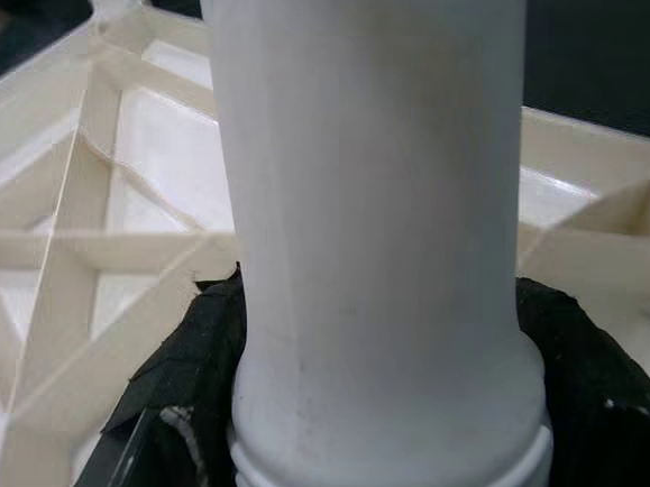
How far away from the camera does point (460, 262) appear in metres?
0.06

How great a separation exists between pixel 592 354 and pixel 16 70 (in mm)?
462

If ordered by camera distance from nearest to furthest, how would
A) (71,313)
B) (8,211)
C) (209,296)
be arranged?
(209,296) → (71,313) → (8,211)

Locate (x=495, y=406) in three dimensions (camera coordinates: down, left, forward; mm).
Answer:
(21, -22, 59)

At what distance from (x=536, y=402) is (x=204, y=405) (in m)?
0.05

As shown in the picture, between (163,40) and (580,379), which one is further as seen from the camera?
(163,40)

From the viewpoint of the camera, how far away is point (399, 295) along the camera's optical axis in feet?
0.18

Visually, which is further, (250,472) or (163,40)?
(163,40)

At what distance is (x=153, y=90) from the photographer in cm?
33.7

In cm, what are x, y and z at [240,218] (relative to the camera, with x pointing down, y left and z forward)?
(-0.3, 1.1, 6.0)

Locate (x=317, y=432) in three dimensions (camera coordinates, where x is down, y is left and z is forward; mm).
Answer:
(24, 1, 58)

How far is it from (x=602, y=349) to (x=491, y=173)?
0.03 metres

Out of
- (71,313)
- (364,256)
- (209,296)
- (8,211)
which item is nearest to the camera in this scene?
(364,256)

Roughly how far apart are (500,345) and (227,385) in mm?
39

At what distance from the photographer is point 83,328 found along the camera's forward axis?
212 mm

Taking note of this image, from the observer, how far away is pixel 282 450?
6.0 cm

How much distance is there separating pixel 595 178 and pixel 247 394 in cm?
16.7

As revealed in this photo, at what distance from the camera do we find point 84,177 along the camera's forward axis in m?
0.27

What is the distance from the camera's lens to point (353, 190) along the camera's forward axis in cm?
5.3

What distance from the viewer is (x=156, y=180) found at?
269 millimetres

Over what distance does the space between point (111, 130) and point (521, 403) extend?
319mm

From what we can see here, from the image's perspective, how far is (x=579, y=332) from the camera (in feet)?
0.22
